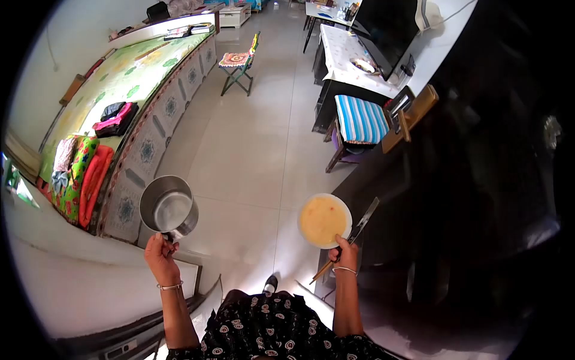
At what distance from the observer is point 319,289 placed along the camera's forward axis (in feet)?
3.663

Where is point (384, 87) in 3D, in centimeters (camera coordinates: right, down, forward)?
(74.9, -70.3, 115.8)

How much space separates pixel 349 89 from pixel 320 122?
44.6 cm

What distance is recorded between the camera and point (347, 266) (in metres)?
0.396

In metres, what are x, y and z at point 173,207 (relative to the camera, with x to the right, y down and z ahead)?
(-0.291, 0.072, 0.404)

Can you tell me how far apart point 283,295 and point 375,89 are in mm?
1408

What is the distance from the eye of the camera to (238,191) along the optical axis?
1.408 metres

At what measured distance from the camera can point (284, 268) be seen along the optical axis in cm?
128.4

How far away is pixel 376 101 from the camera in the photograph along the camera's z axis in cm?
202.2

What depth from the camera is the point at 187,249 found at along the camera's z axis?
121.4 cm

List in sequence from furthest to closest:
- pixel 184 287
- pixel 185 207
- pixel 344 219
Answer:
pixel 184 287 > pixel 344 219 > pixel 185 207

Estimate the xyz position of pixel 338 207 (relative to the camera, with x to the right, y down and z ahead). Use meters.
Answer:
(0.146, 0.083, 0.513)

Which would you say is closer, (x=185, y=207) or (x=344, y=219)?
(x=185, y=207)

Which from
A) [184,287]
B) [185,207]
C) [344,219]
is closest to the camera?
[185,207]

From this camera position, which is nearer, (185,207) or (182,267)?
(185,207)

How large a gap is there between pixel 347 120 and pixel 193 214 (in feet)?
3.665

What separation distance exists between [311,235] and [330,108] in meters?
1.372

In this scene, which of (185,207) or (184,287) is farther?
(184,287)

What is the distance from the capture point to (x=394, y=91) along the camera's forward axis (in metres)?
1.166

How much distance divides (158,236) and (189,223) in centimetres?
11.4

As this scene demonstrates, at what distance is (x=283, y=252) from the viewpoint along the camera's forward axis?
4.416ft

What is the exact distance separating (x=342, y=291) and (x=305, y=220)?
214mm

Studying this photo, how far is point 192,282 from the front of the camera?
3.207 ft
